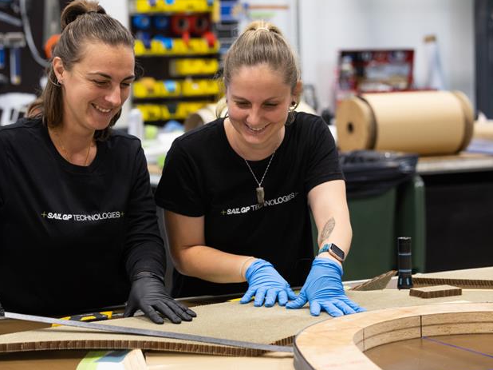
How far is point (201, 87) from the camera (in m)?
6.244
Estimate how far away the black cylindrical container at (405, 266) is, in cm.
206.2
